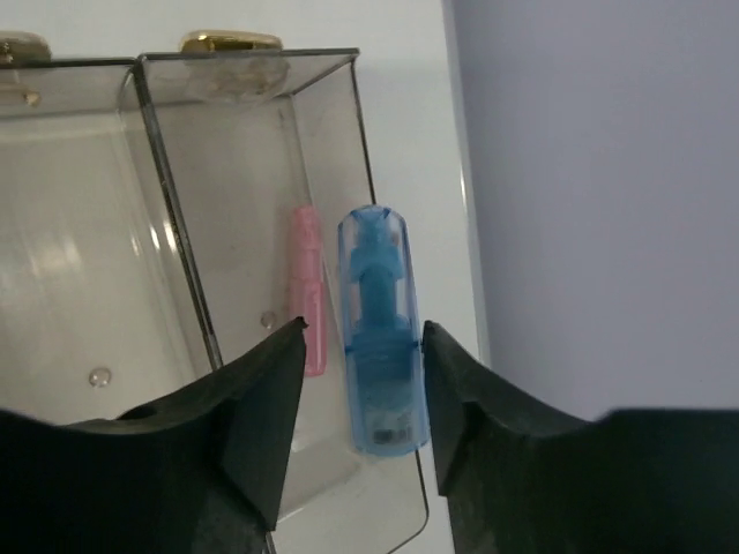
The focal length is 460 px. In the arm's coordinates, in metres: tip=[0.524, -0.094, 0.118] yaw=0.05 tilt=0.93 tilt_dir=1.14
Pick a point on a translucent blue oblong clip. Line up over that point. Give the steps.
Translucent blue oblong clip: pixel (375, 271)
Spot straight below the gripper: (361, 331)
Offset right in the image ≈ -0.002 m
Offset up in the image ≈ 0.021 m
Image right, in the arm's axes = (cos(yaw), sin(yaw)) = (cos(0.05), sin(0.05)) = (0.999, 0.050)
Image up, in the arm's axes = (-sin(yaw), cos(yaw)) = (-0.050, 0.999)
Move = offset right × image right + offset up × image up = -0.002 × (0.999, 0.050) + 0.021 × (-0.050, 0.999) = (-0.003, 0.021) m
Goal = tip + move = (0.524, -0.094) + (-0.003, 0.021) = (0.521, -0.073) m
Distance to move = √((-0.003)² + 0.021²) = 0.021 m
Lined up before the move (within 0.02 m)? 0.021 ≥ 0.02, so no
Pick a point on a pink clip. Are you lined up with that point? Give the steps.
Pink clip: pixel (306, 260)
Spot straight below the gripper: (361, 331)
Offset right in the image ≈ 0.022 m (measured in the arm's xy plane; from this camera angle, the point appears left of the landing spot)
Offset up in the image ≈ 0.019 m
Image right, in the arm's axes = (cos(yaw), sin(yaw)) = (cos(0.05), sin(0.05)) = (0.999, 0.050)
Image up, in the arm's axes = (-sin(yaw), cos(yaw)) = (-0.050, 0.999)
Move = offset right × image right + offset up × image up = 0.022 × (0.999, 0.050) + 0.019 × (-0.050, 0.999) = (0.021, 0.020) m
Goal = tip + move = (0.524, -0.094) + (0.021, 0.020) = (0.545, -0.074) m
Distance to move = √(0.021² + 0.020²) = 0.029 m
Lined up (within 0.02 m)? 0.029 ≥ 0.02, so no
